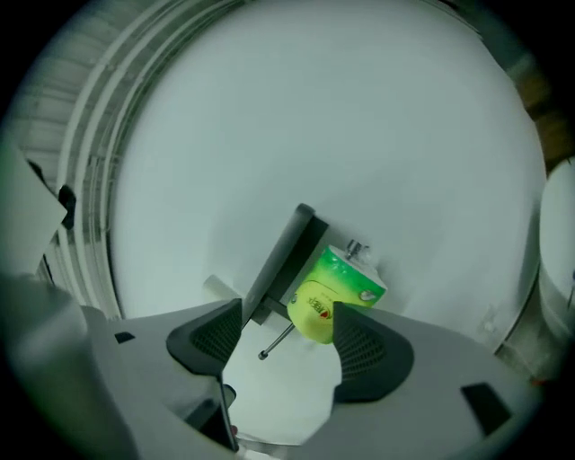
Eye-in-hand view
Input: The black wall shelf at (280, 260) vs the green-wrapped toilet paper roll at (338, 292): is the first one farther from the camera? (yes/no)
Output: yes
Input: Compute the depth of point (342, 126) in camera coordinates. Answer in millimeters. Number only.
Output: 208
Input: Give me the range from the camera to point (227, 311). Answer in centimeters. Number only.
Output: 7.0
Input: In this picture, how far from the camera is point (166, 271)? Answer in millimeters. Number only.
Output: 366
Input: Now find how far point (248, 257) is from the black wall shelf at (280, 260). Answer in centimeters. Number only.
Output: 14.0
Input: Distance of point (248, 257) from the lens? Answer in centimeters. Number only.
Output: 27.9
